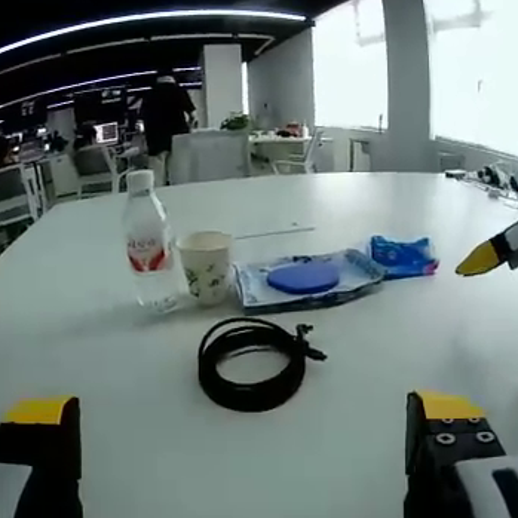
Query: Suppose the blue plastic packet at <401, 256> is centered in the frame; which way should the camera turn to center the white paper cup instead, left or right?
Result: left
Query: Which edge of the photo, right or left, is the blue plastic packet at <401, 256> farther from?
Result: left
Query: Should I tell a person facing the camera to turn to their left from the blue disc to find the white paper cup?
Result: no
